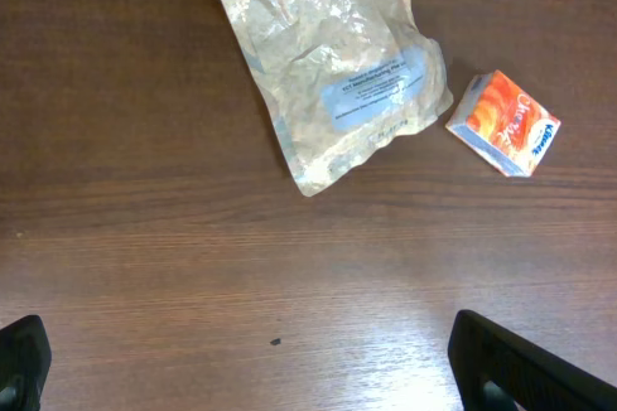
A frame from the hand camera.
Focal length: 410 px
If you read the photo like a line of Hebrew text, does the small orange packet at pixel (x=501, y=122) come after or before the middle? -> before
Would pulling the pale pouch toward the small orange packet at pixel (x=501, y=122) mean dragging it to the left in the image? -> no
